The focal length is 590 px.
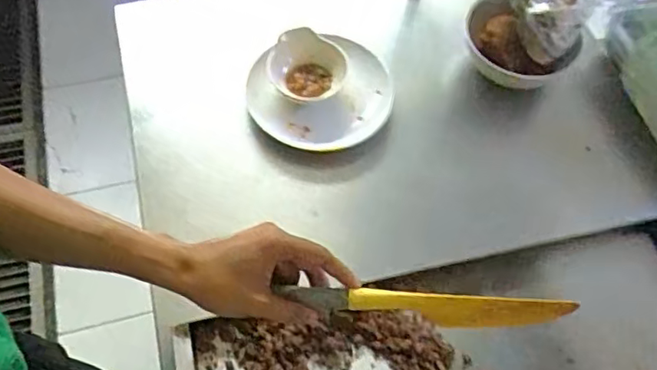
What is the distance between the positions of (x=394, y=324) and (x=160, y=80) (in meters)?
0.773

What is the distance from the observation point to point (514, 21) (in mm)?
807

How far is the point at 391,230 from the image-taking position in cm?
80.1

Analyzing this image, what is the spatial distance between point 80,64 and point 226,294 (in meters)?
0.785

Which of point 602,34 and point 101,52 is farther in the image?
point 101,52

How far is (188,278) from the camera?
484mm

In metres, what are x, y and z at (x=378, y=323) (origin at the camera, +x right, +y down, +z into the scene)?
(0.055, 0.153, 0.654)

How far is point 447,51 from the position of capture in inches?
35.18

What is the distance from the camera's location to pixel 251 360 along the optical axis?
2.079 feet

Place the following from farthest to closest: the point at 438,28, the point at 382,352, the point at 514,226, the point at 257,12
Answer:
the point at 257,12 → the point at 438,28 → the point at 514,226 → the point at 382,352

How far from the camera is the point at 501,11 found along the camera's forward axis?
0.813 metres

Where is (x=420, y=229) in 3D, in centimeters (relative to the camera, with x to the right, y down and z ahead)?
(12.5, 6.1, 80.3)

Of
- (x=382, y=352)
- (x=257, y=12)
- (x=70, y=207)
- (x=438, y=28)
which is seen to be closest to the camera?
(x=70, y=207)

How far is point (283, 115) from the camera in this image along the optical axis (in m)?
0.797

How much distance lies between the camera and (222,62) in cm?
113.1

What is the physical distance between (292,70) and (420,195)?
0.796 feet

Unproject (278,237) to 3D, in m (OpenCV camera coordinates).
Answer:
(-0.042, 0.044, 0.498)

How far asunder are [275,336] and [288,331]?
0.050 feet

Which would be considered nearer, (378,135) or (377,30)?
(378,135)

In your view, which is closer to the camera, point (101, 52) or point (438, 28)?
point (438, 28)

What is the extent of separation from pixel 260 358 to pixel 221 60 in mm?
669

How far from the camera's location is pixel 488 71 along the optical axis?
0.855 m

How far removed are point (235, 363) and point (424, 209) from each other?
320 millimetres
